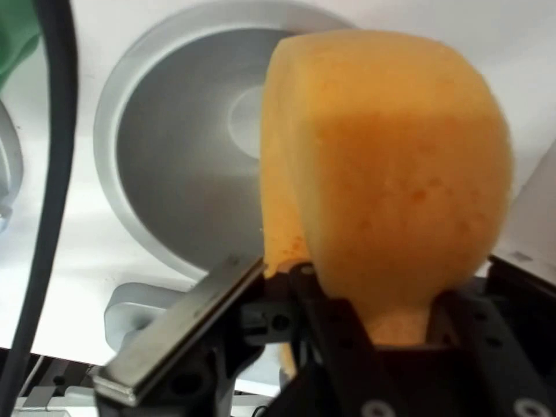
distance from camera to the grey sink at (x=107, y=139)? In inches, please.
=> 8.1in
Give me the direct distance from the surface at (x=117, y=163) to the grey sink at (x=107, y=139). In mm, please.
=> 13mm
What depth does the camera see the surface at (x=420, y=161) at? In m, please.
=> 0.100m
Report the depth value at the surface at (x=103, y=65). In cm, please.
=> 18.8cm
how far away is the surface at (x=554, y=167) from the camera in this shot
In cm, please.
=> 18.8cm
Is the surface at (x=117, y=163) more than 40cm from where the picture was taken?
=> no
